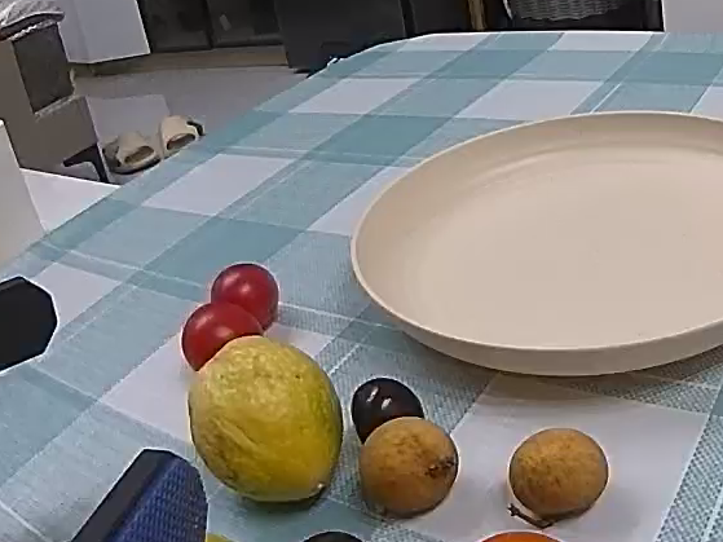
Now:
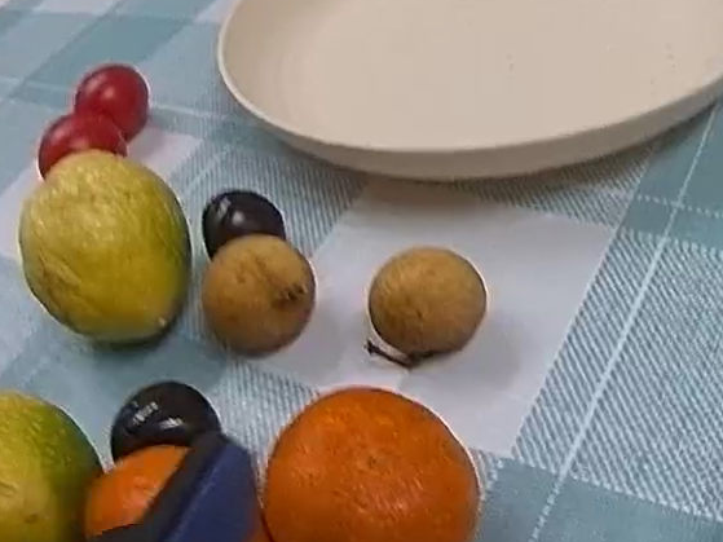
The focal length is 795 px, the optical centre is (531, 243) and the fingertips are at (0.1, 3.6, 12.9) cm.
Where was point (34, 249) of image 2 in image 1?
[209, 416]
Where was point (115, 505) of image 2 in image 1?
out of view
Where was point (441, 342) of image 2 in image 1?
[570, 505]
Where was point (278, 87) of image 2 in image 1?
[409, 292]
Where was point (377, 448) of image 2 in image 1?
out of view
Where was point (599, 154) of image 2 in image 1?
[691, 354]
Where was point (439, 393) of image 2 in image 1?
out of view
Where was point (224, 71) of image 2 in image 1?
[360, 277]
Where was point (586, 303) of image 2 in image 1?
[687, 474]
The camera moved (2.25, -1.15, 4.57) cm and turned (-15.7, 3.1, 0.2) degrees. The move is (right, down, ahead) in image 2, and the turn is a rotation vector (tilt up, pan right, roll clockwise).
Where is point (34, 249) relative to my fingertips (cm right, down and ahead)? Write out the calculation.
Same point in image 1: (209, 416)
Lens distortion: too large to triangulate
Depth by eye ≈ 19.0 cm
Right of the camera ≈ -13.9 cm
Down from the camera ≈ 0.2 cm
From the fingertips = (right, down, depth) − fingertips = (-13.9, 0.2, 19.0) − (0.1, 3.6, 12.9) = (-14.0, -3.4, 6.1) cm
Is that point where the fingertips would close? no
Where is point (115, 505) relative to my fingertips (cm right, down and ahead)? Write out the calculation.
Same point in image 1: out of view, so can't triangulate
Depth by eye ≈ 13.4 cm
Right of the camera ≈ -8.1 cm
Down from the camera ≈ 5.1 cm
From the fingertips = (right, down, depth) − fingertips = (-8.1, 5.1, 13.4) − (0.1, 3.6, 12.9) = (-8.2, 1.5, 0.5) cm
Is that point where the fingertips would close? no
